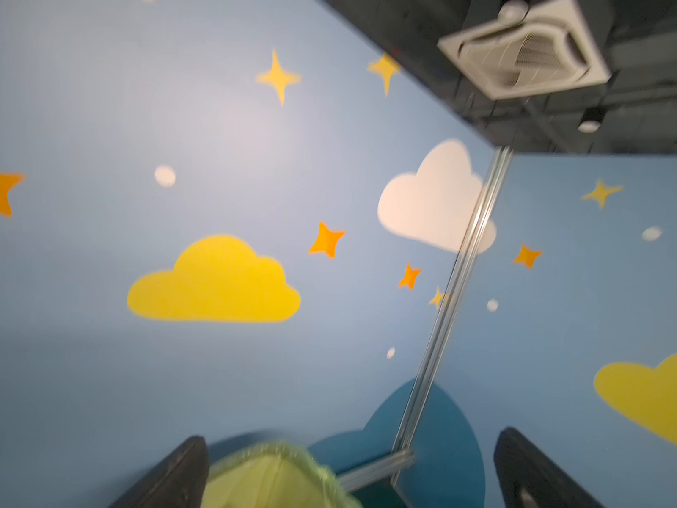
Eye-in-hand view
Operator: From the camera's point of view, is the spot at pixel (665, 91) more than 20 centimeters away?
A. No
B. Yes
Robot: B. Yes
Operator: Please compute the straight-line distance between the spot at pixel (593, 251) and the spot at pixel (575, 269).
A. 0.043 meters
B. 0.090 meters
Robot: A. 0.043 meters
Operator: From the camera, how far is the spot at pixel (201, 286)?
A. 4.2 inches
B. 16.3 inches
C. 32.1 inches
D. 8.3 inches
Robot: B. 16.3 inches
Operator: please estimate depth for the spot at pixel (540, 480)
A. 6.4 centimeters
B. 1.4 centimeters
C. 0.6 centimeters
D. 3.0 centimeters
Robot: A. 6.4 centimeters
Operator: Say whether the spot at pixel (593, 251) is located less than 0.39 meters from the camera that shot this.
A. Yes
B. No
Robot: B. No
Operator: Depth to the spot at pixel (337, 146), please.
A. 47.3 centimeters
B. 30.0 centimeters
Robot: A. 47.3 centimeters
